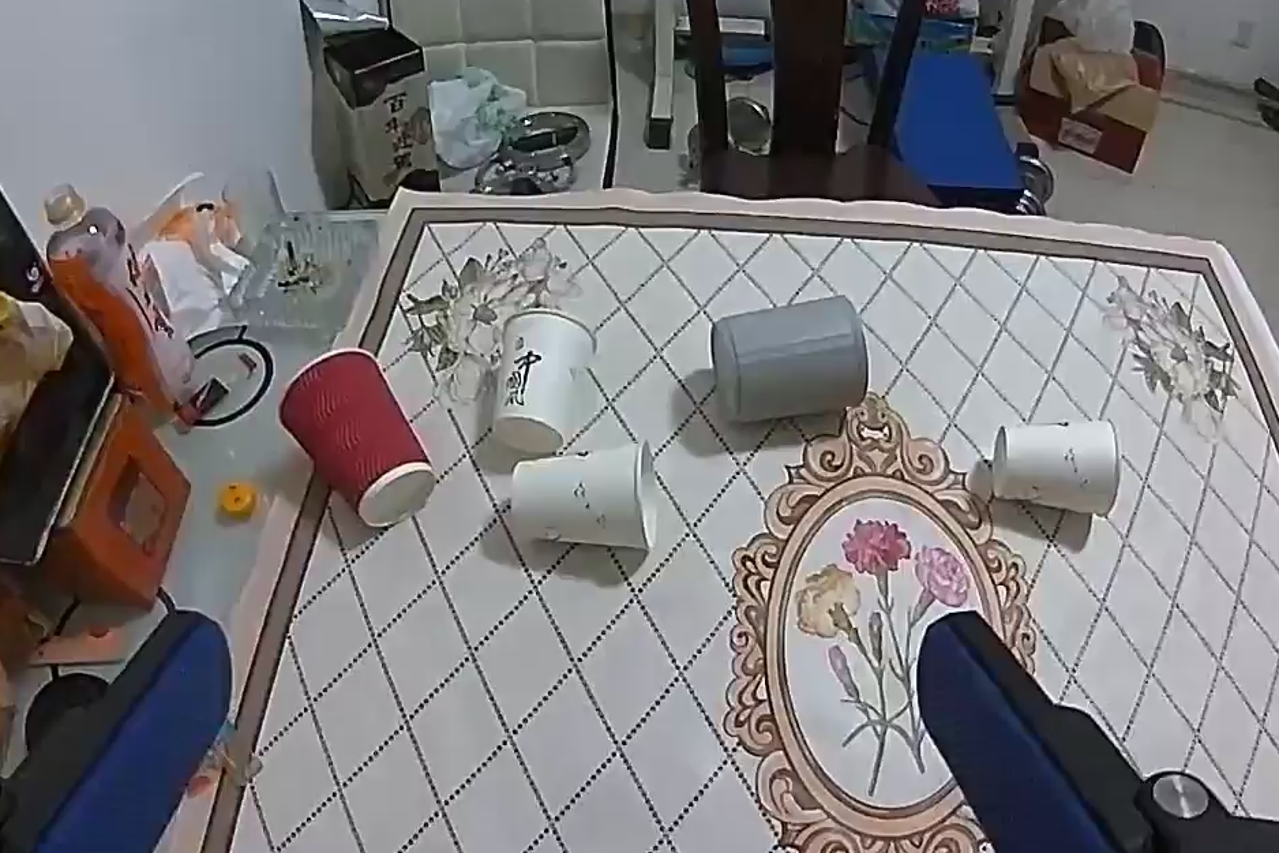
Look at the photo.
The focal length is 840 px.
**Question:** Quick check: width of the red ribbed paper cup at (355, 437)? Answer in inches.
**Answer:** roughly 3.0in

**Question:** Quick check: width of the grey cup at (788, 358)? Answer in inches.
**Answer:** roughly 4.5in

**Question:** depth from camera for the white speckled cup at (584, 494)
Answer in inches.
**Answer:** Estimated at 21.1in.

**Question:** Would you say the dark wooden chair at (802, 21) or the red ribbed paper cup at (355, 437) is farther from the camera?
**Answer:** The dark wooden chair is further.

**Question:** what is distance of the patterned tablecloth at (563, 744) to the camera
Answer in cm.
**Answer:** It's 48.5cm away.

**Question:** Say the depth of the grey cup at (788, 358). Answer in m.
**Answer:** 0.579m, roughly.

